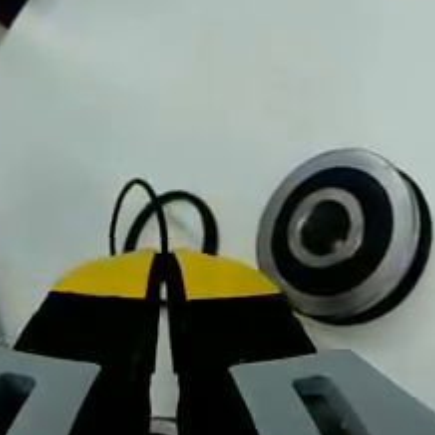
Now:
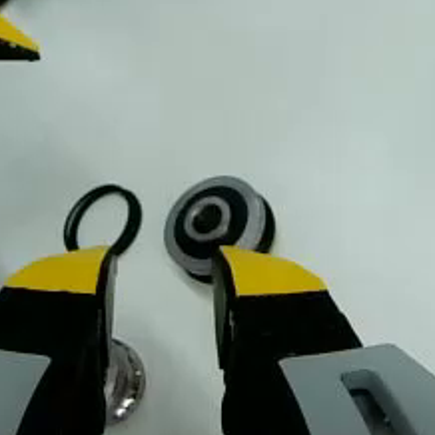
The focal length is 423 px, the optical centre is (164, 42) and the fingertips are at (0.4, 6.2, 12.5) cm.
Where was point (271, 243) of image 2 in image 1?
[429, 245]
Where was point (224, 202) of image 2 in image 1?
[348, 195]
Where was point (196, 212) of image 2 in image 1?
[304, 218]
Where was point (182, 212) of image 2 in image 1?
[281, 221]
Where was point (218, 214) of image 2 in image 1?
[342, 216]
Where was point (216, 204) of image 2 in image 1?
[335, 200]
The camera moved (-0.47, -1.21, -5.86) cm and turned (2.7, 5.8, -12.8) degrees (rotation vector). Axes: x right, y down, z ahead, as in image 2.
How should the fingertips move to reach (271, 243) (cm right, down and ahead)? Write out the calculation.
Same point in image 1: (429, 245)
Lens distortion: too large to triangulate
Depth ~ 15.0 cm
Right of the camera ~ 4.2 cm
Down from the camera ~ 8.0 cm
Offset = (right, down, depth) - fingertips = (4.2, 8.0, 15.0) - (0.4, 6.2, 12.5) = (3.8, 1.8, 2.5) cm
Between the fingers? no
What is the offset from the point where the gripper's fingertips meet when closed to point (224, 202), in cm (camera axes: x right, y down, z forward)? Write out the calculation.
Same point in image 1: (348, 195)
Lens distortion: large, but it mostly cancels out here
Without the rotation = (348, 195) rotated by (-2.7, -5.8, 12.8) degrees = (263, 244)
Shift in y = 244 - 202 = 42 px
Pixels from centre = 244 - 42 = 202 px
Depth = (focal length * move down - pixels from centre * move ahead) / shift = (423 * (-1.21) - 202 * (-5.86)) / 42 = (-511.83 - (-1183.72)) / 42 = 671.89 / 42 = 16.0 cm
Right of the camera ~ 2.4 cm
Down from the camera ~ 6.4 cm
Offset = (right, down, depth) - fingertips = (2.4, 6.4, 16.0) - (0.4, 6.2, 12.5) = (2.0, 0.2, 3.5) cm
Between the fingers? no
